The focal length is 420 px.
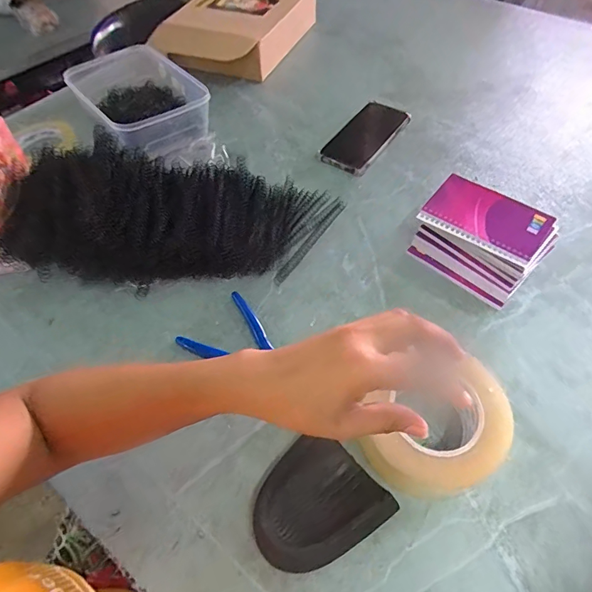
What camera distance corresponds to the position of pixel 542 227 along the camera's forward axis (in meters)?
0.476

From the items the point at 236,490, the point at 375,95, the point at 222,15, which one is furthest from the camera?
the point at 222,15

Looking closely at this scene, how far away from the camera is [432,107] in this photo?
736 mm

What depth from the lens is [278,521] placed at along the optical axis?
1.146 ft

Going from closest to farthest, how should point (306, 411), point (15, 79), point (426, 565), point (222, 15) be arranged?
point (306, 411) < point (426, 565) < point (222, 15) < point (15, 79)

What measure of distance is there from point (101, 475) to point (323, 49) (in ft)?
2.672

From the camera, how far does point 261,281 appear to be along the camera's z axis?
1.713 ft

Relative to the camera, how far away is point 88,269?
21.12 inches

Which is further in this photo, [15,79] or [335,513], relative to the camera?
[15,79]

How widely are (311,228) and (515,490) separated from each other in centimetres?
37.2

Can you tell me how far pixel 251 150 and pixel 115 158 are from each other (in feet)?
0.692

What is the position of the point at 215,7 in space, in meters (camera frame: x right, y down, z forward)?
(-0.179, -0.643, 0.930)

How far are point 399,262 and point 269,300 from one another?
17.5 cm

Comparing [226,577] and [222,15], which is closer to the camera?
[226,577]

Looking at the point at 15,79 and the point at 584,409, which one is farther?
the point at 15,79

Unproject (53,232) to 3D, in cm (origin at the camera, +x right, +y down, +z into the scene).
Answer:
(-33.3, -8.7, 57.4)

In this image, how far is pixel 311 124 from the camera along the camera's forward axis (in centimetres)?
68.6

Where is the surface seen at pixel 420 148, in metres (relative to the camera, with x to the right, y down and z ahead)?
(0.200, -0.236, 0.671)

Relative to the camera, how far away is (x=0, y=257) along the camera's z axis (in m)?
0.550

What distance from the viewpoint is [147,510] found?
1.260 feet

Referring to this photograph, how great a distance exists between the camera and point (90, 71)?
0.878 metres

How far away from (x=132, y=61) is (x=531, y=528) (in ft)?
3.252

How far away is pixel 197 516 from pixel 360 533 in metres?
0.146
